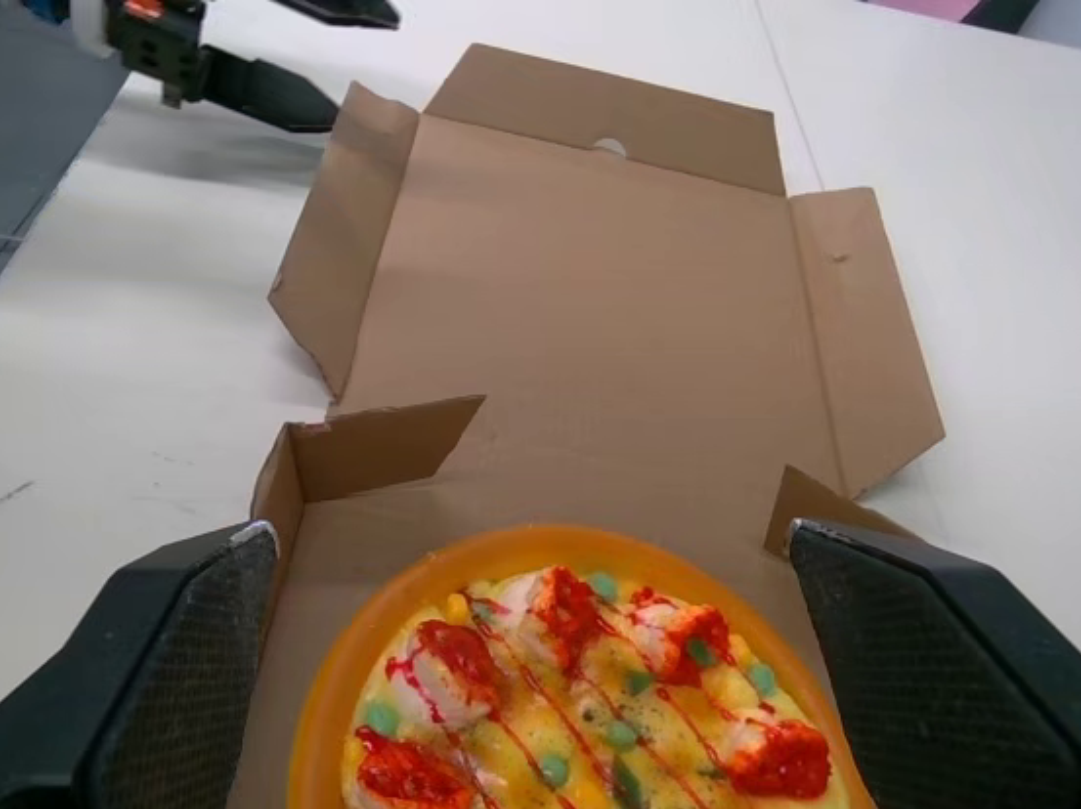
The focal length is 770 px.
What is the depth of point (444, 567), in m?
0.24
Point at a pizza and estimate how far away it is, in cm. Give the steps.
Location: (579, 761)
Edges: (343, 751), (829, 751)
Span in pixels = 829 - 343 = 486 px
Real span ≈ 13.9 cm
Depth = focal length * real span / span in pixels = 770 * 13.9 / 486 = 22.0 cm
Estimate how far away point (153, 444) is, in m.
0.27
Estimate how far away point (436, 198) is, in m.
0.37
